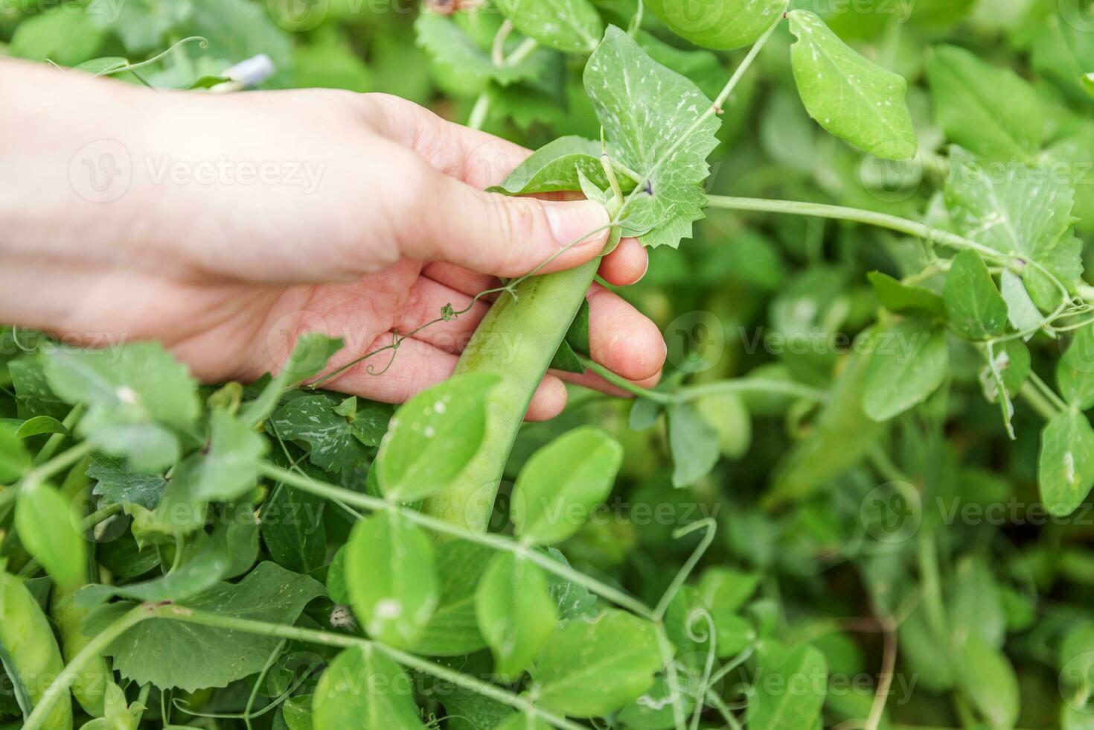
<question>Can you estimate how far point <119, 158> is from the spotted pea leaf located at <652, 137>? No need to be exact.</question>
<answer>about 151 millimetres</answer>
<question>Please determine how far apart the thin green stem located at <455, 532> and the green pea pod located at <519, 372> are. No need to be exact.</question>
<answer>about 76 millimetres</answer>
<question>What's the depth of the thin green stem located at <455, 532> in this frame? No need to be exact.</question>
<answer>about 303 millimetres</answer>
